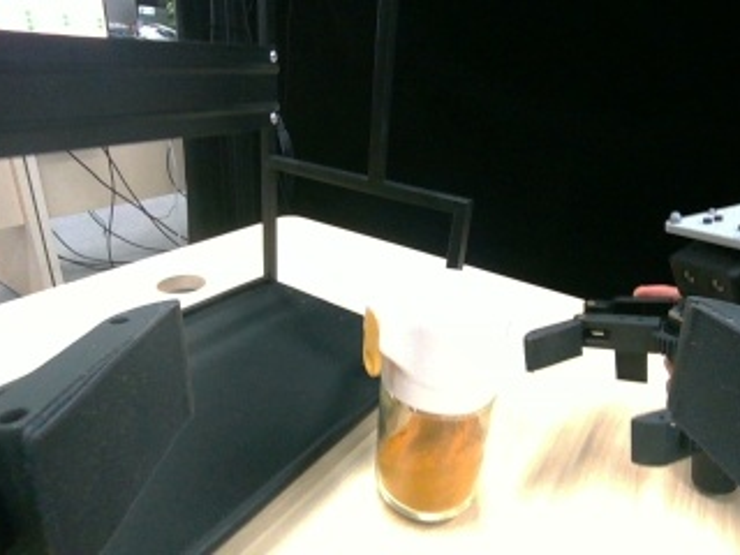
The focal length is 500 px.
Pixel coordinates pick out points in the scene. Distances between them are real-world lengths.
If I drew a straight line from point (149, 79) to point (519, 475), how long would it be? Tell me briefly.
Estimated: 341 mm.
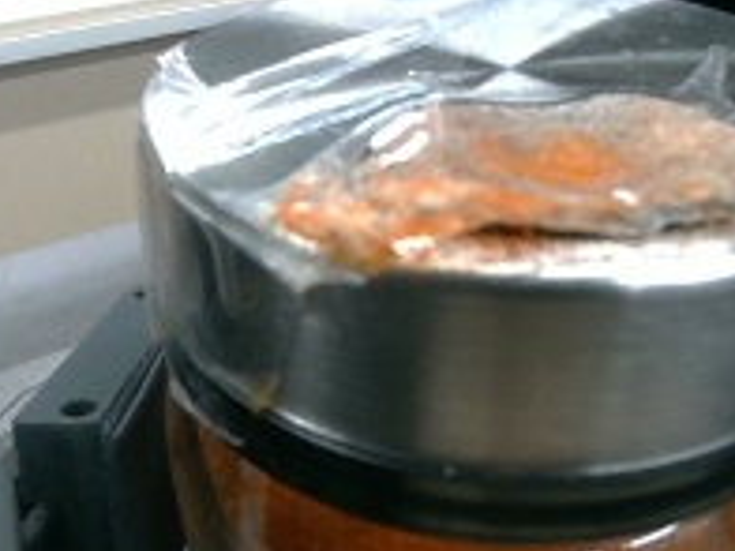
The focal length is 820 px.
If I drew a straight line from point (211, 331) to point (650, 316), how long would it be? Tell me briefly.
Estimated: 33 mm.
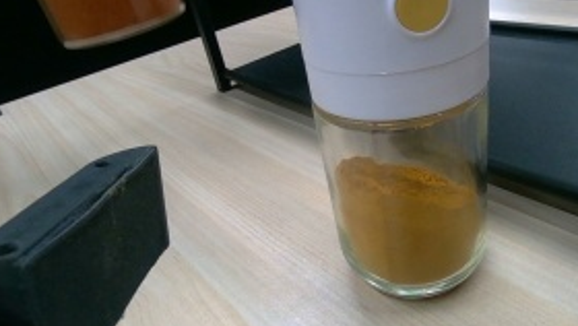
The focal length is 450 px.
If I drew a straight line from point (62, 242) to point (170, 85), how long would it be? Tell me briefly.
Estimated: 384 mm.
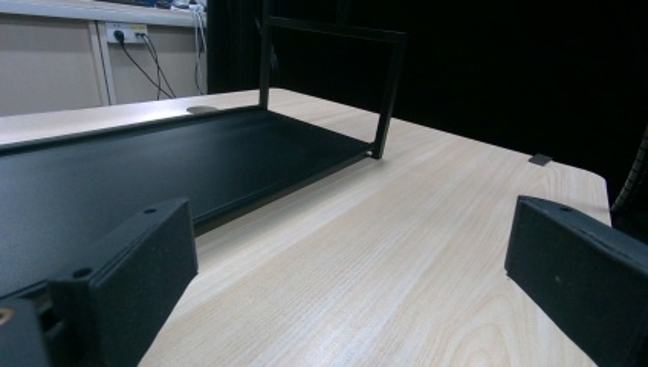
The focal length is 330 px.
If I drew a straight line from point (225, 19) to point (274, 312), how long would it be? Tell me briefly.
Estimated: 1380 mm.
